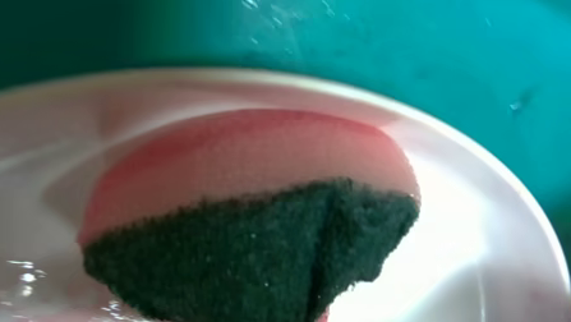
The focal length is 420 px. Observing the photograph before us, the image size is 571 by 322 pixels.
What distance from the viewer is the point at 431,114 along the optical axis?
0.092 m

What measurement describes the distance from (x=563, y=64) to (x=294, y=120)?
0.209 ft

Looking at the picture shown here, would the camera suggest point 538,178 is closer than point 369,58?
No

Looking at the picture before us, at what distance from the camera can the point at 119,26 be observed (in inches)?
2.76

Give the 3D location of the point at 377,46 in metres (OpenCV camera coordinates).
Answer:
(0.018, -0.022, 0.083)

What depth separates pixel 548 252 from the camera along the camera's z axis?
115 millimetres

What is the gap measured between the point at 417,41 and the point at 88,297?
0.286 feet

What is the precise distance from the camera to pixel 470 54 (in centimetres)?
9.0

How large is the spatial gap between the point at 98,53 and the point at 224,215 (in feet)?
0.115

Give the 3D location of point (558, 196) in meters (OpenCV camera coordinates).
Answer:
(0.073, 0.010, 0.112)

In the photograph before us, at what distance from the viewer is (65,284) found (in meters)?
0.085

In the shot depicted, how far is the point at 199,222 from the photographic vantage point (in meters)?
0.074

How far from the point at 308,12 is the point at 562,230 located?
96 mm

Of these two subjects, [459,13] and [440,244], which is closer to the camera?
[459,13]

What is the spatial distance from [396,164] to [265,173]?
0.030 m

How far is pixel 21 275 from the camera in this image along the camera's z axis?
0.082 m

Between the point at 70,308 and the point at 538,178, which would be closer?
the point at 70,308

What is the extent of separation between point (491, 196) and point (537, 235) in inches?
0.85

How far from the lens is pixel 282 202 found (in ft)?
0.251

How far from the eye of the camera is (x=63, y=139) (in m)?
0.075

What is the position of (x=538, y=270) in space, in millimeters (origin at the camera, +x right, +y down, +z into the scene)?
(72, 31, 117)
